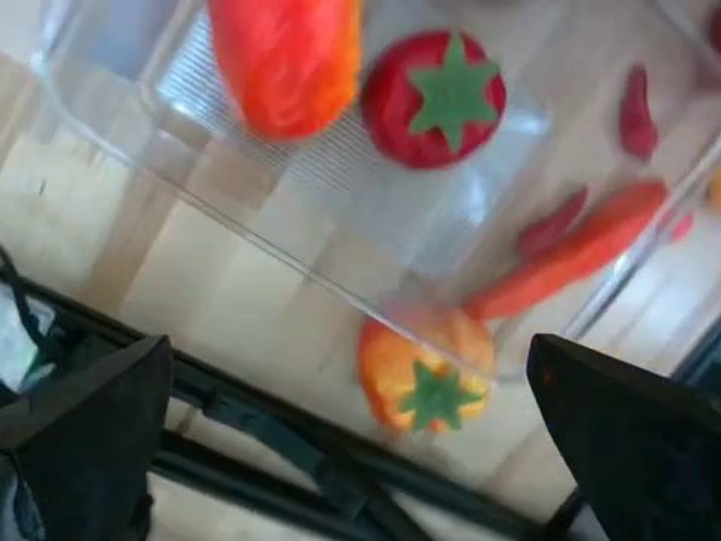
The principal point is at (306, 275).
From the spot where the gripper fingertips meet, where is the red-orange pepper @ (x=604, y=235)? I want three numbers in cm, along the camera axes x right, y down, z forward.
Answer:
[16.9, -4.4, 18.0]
